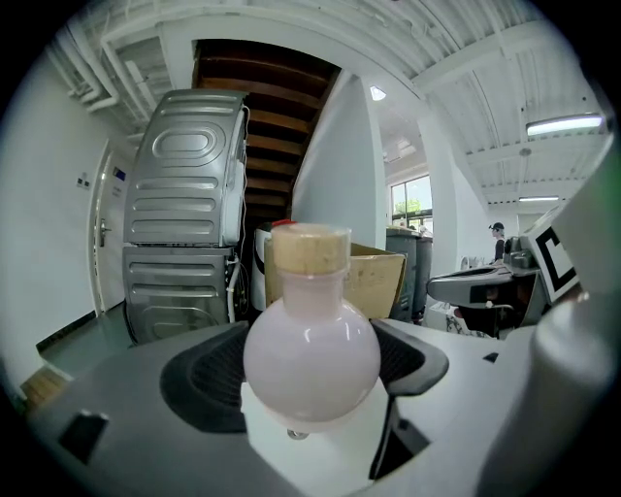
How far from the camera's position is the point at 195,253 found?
1.654 feet

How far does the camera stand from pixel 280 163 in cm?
165.0

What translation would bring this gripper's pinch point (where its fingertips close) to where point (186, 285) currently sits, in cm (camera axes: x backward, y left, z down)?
(-38.0, 51.6, 9.7)

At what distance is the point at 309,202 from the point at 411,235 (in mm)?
1195

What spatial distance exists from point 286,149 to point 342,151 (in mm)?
695

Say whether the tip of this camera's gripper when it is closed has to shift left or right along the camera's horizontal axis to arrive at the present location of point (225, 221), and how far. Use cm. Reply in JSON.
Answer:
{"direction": "left", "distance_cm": 37.3}

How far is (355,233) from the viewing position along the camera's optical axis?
0.979m

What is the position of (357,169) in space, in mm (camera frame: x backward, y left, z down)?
(-945, -338, -574)

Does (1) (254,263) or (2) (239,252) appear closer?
(2) (239,252)

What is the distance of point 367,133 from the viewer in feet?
2.694

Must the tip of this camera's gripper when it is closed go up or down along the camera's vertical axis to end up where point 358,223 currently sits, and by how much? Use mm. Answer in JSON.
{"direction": "up", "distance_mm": 227}

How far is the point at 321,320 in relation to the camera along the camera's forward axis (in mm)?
79

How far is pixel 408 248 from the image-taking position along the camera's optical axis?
1102 mm

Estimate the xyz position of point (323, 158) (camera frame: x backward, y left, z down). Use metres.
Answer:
(-1.420, -0.143, -0.974)

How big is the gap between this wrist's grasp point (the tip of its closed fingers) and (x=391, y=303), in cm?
67.0

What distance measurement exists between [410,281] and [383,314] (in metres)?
0.770

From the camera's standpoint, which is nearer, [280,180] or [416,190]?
[280,180]

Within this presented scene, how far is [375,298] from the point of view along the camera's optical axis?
55.0 cm

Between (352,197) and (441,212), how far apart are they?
894 millimetres

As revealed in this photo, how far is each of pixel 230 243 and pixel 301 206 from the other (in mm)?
1538

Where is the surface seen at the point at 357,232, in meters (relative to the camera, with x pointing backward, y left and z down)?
(-0.958, -0.319, -0.115)

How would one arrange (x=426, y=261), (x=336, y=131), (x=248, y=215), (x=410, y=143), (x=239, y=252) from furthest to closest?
(x=410, y=143) > (x=248, y=215) > (x=426, y=261) > (x=336, y=131) > (x=239, y=252)

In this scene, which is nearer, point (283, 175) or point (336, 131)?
point (336, 131)

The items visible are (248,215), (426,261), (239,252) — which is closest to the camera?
(239,252)

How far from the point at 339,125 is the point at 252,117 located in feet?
2.727

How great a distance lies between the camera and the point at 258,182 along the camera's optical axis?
1761mm

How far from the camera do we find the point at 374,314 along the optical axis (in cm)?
56.9
